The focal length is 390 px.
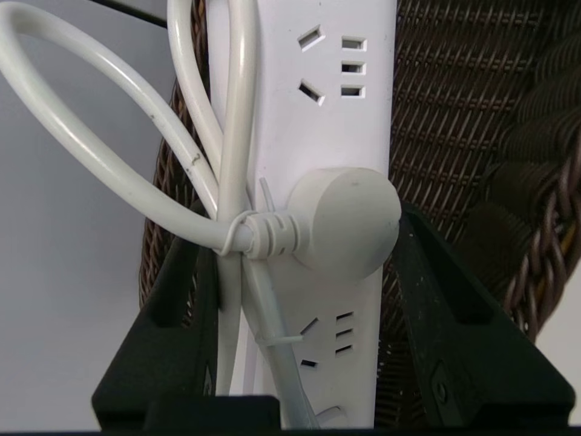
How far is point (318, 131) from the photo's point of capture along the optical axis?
11.9 centimetres

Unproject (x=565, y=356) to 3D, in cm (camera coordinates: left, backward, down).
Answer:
(-15.1, -21.7, 7.6)

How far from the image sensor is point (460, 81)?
0.225m

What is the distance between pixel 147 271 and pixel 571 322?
0.803 ft

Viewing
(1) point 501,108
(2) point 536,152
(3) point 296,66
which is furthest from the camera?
(1) point 501,108

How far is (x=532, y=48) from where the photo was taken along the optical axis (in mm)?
206

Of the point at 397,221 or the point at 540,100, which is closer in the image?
the point at 397,221

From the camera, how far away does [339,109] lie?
0.120 meters

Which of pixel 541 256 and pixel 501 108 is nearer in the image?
pixel 541 256

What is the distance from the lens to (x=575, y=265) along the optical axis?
0.130 metres

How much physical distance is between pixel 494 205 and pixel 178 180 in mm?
165

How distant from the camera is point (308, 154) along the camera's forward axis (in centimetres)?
11.9

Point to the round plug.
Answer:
(343, 218)

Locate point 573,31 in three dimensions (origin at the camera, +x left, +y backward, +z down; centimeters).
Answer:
(-13.0, -18.3, -8.6)

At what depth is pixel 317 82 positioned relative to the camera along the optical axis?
0.116 m

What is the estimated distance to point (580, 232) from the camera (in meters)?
0.128

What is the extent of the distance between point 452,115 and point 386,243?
142 mm
